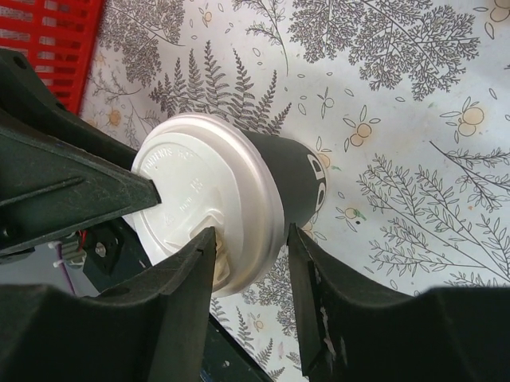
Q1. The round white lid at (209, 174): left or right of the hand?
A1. Left

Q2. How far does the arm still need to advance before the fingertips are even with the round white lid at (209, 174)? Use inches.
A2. Approximately 0.5 inches

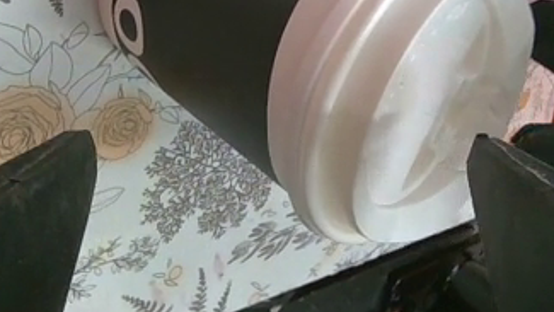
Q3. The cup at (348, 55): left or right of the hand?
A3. Right

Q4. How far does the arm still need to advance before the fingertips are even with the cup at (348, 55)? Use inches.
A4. Approximately 0.5 inches

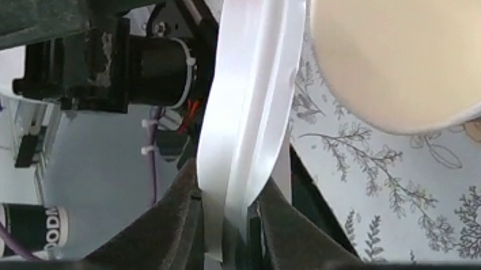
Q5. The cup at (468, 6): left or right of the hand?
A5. Right

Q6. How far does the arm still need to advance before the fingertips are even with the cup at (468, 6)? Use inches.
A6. Approximately 3.1 inches

